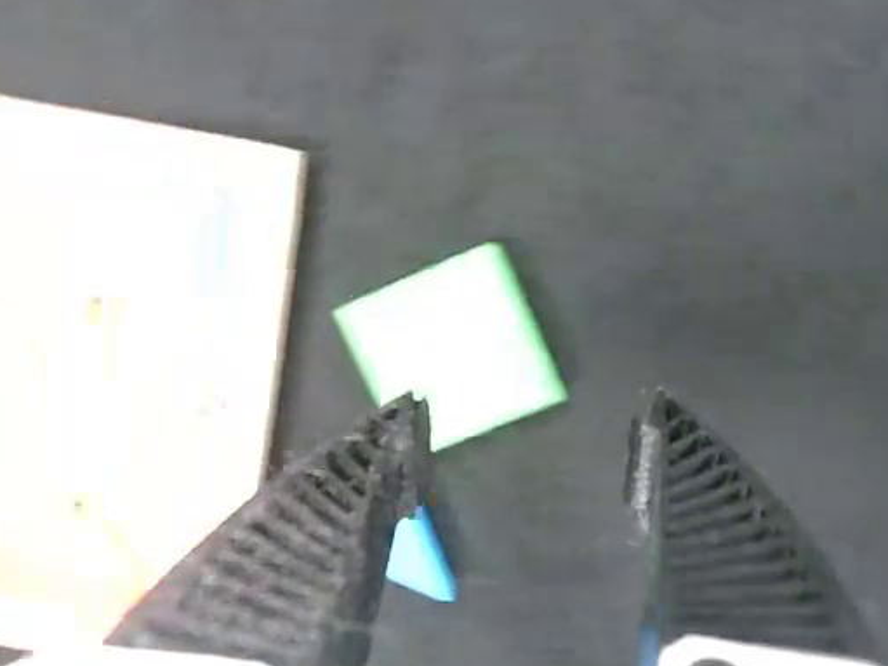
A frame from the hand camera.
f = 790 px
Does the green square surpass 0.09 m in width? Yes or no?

No.

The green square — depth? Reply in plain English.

The estimated depth of the green square from the camera is 0.164 m.

